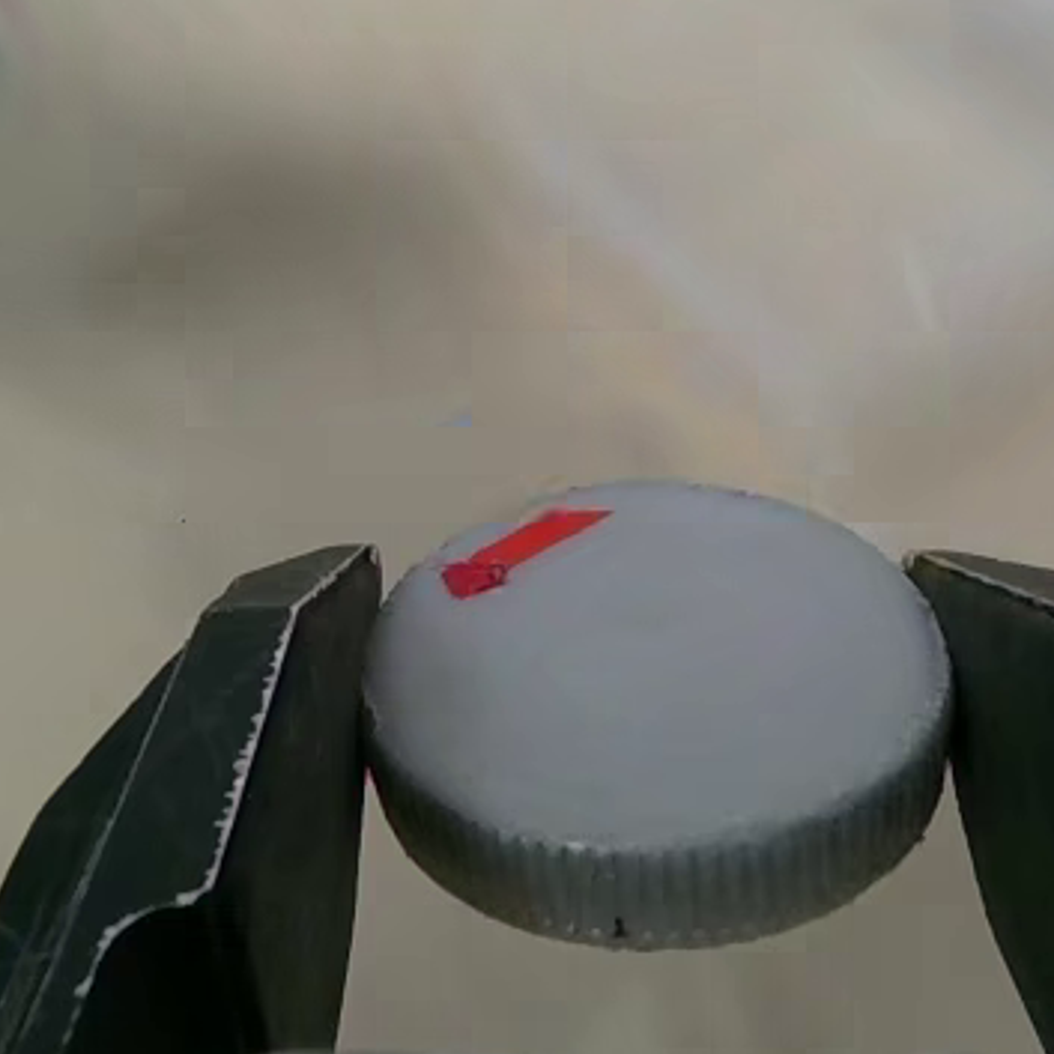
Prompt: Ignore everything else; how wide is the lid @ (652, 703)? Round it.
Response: Roughly 4 centimeters

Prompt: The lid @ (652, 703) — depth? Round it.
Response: Roughly 9 centimeters

